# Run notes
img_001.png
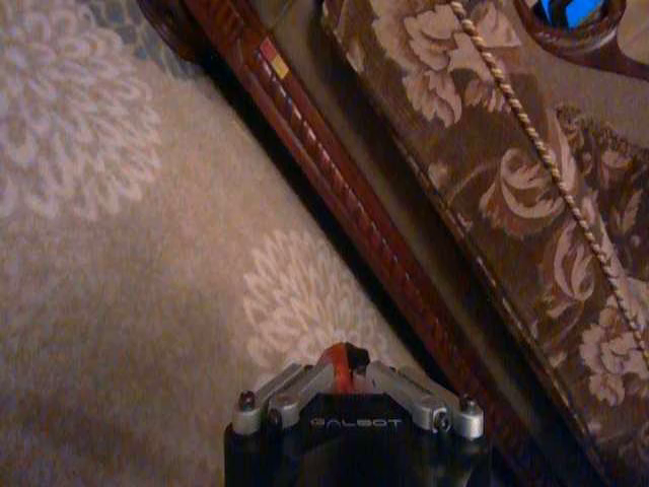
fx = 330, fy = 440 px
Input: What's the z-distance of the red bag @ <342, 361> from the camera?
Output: Maybe 0.184 metres.
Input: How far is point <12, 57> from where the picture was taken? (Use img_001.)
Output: Depth: 0.375 metres.
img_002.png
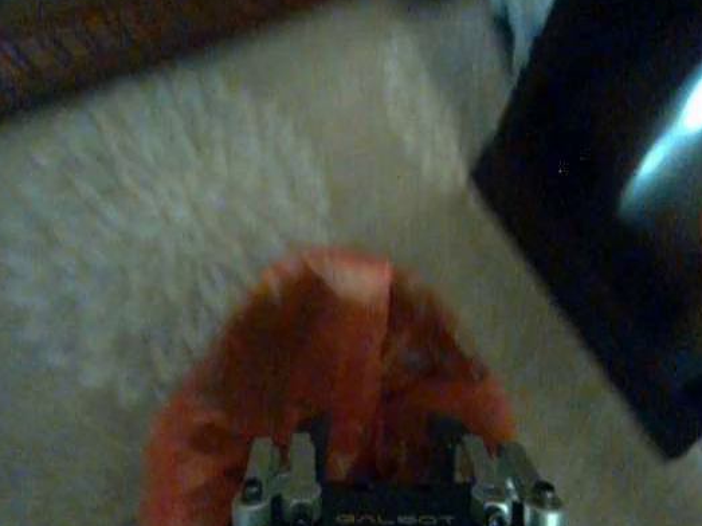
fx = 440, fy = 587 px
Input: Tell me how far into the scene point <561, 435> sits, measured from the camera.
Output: It's 0.595 metres away.
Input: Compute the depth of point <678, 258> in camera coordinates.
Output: About 0.515 metres.
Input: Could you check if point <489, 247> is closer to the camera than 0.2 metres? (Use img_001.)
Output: no
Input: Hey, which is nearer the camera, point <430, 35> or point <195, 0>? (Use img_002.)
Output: That's point <195, 0>.
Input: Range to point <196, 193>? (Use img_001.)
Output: Estimated at 0.508 metres.
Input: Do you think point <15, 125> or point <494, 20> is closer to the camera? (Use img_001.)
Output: Point <15, 125>, I think.
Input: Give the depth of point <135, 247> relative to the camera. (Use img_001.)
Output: It's roughly 0.396 metres from the lens.
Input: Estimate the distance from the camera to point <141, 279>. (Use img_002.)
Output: 0.590 metres, roughly.
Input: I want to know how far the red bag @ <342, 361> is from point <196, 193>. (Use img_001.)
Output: Just about 0.403 metres.
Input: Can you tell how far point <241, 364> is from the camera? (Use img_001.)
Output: It's about 0.444 metres away.
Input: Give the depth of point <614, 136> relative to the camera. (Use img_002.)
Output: Its depth is about 0.541 metres.
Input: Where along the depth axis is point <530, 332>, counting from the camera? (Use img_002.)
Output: The camera is 0.661 metres from point <530, 332>.
